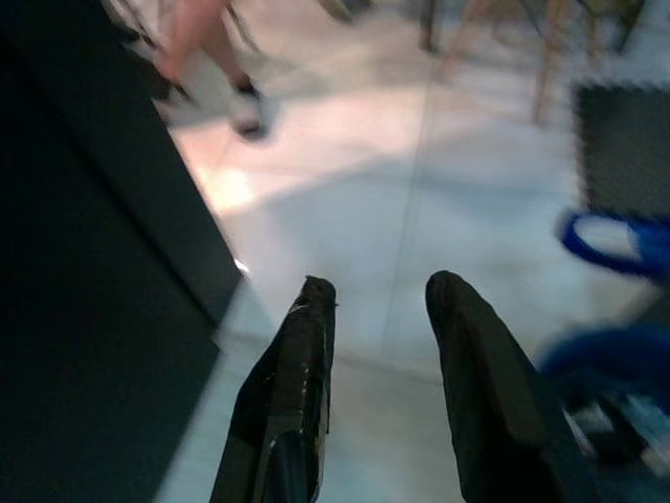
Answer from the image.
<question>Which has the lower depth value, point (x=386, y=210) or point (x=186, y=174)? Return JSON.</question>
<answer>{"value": "point (x=186, y=174)"}</answer>
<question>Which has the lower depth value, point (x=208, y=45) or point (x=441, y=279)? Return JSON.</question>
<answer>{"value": "point (x=441, y=279)"}</answer>
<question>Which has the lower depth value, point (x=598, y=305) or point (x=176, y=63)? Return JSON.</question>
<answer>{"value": "point (x=598, y=305)"}</answer>
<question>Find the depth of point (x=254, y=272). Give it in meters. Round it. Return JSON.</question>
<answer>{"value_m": 0.94}</answer>
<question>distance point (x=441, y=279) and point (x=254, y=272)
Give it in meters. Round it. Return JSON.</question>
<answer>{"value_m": 0.87}</answer>
